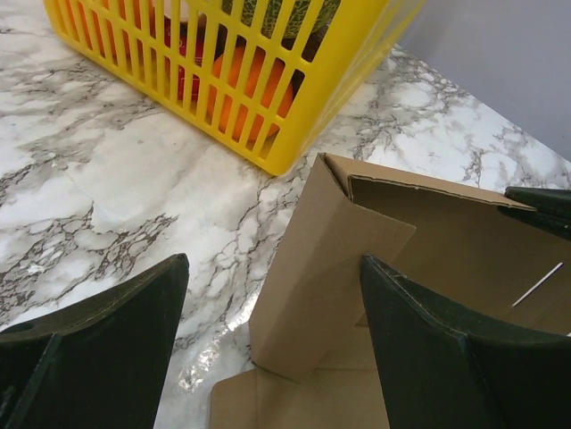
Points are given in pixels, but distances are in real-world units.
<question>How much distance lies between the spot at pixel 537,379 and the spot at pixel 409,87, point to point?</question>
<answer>Around 554 millimetres.</answer>
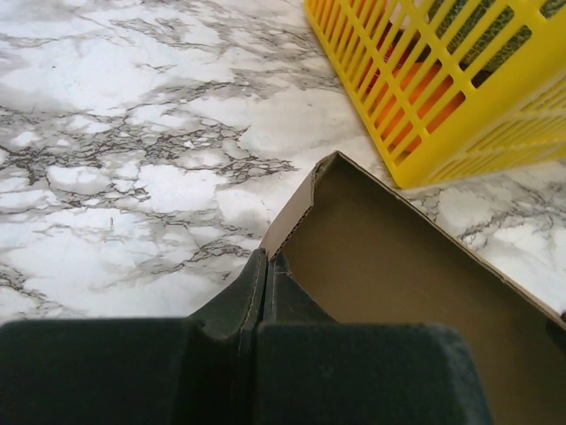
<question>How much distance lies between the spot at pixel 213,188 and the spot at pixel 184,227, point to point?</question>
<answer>Around 40 millimetres.</answer>
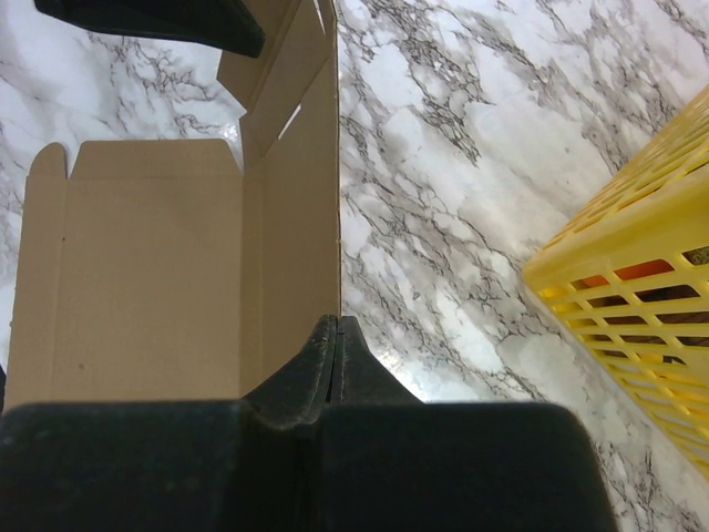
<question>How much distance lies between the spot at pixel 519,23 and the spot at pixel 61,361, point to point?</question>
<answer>Around 452 millimetres.</answer>
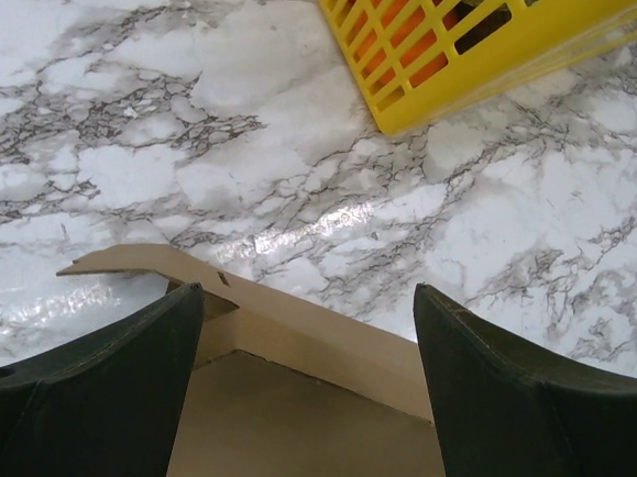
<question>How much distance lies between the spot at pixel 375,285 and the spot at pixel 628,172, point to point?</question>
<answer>Around 350 millimetres.</answer>
